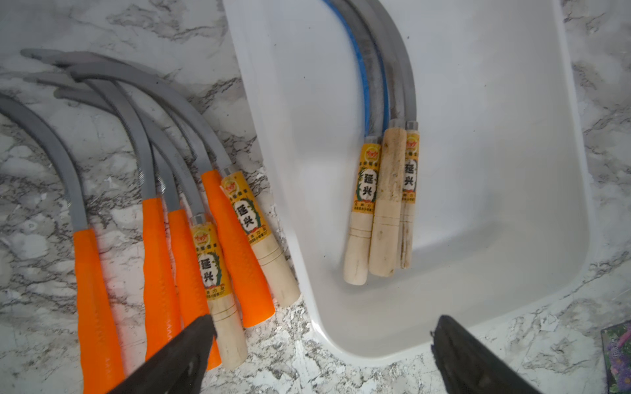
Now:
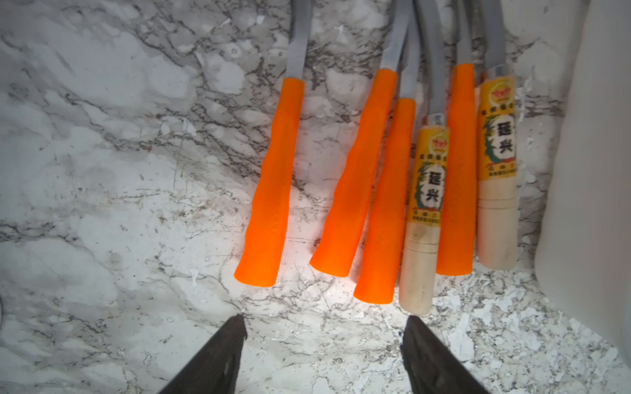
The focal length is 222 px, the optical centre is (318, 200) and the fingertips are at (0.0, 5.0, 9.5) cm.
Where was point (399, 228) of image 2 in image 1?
[203, 305]
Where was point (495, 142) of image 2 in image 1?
[241, 221]
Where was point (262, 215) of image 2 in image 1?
[87, 342]
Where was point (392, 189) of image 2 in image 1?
[188, 279]
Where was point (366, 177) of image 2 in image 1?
[162, 280]
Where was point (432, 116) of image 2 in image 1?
[194, 218]
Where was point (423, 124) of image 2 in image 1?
[191, 224]
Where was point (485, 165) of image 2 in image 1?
[246, 236]
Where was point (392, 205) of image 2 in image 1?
[192, 291]
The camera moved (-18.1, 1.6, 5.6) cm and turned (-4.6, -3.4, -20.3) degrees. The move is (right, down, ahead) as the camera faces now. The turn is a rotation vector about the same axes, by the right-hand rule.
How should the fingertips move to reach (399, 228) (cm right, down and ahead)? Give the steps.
In image 1: (203, 305)
Lens distortion: small
Without the rotation = (203, 305) rotated by (4.6, 3.4, 20.3) degrees = (197, 241)
Parallax in x = 197 - 399 = -202 px
Pixels from centre = 197 - 318 = -121 px
Depth = (focal length * move right - pixels from centre * move ahead) / parallax = (222 * (-18.1) - (-121) * 5.6) / (-202) = (-4018.2 - (-677.6)) / (-202) = -3340.6 / (-202) = 16.5 cm
Right of the camera ≈ 6.0 cm
Down from the camera ≈ 1.9 cm
From the fingertips = (right, down, depth) - fingertips = (6.0, 1.9, 16.5) - (0.0, 5.0, 9.5) = (6.0, -3.1, 7.0) cm
If I closed now, would that point be between the fingertips? no
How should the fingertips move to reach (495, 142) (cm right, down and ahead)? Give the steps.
In image 1: (241, 221)
Lens distortion: small
Without the rotation = (241, 221) rotated by (4.6, 3.4, 20.3) degrees = (256, 178)
Parallax in x = 256 - 495 = -239 px
Pixels from centre = 256 - 318 = -62 px
Depth = (focal length * move right - pixels from centre * move ahead) / parallax = (222 * (-18.1) - (-62) * 5.6) / (-239) = (-4018.2 - (-347.2)) / (-239) = -3671 / (-239) = 15.4 cm
Right of the camera ≈ 12.3 cm
Down from the camera ≈ -3.8 cm
From the fingertips = (right, down, depth) - fingertips = (12.3, -3.8, 15.4) - (0.0, 5.0, 9.5) = (12.3, -8.8, 5.9) cm
If I closed now, would that point be between the fingertips? no
